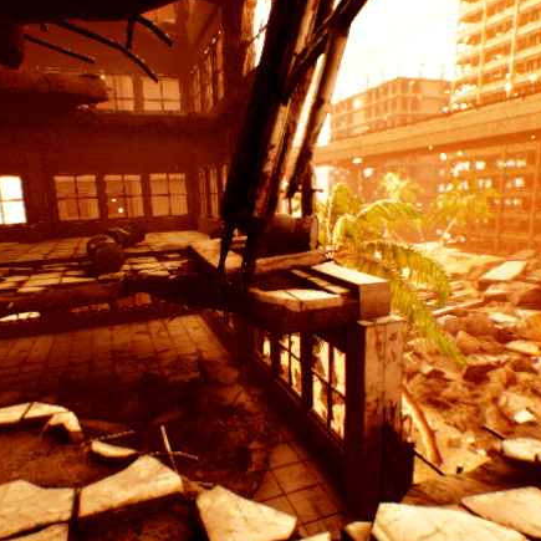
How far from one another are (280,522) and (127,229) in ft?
28.4

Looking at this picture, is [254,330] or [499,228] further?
[499,228]

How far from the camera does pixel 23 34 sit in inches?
104

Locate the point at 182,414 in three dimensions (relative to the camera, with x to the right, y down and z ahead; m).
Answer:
(-1.38, 2.23, 6.07)

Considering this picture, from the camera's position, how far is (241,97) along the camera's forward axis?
25.7 feet

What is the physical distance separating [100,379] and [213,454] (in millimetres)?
4392

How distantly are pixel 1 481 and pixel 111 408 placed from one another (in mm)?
4231

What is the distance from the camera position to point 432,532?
1546mm

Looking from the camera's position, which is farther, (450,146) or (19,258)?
(450,146)

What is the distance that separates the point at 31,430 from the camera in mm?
3220

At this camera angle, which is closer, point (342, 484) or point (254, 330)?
point (342, 484)

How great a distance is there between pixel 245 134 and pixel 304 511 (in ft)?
17.5

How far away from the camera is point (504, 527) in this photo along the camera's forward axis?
158 centimetres

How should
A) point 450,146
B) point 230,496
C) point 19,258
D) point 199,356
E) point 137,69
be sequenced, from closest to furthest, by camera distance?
1. point 230,496
2. point 19,258
3. point 199,356
4. point 137,69
5. point 450,146

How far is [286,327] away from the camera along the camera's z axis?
4.58 metres

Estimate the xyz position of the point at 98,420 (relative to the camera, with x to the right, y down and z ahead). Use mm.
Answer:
(-2599, 2266, 5829)

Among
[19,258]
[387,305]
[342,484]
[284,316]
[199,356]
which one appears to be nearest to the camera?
[284,316]

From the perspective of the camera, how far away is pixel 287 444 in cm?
675

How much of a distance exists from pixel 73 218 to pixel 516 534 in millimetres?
26503

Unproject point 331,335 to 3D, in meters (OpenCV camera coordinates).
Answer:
(0.86, 0.94, 5.85)

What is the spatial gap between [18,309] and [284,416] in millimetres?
4896

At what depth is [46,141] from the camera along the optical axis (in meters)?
9.38

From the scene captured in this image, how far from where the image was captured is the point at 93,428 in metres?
5.70
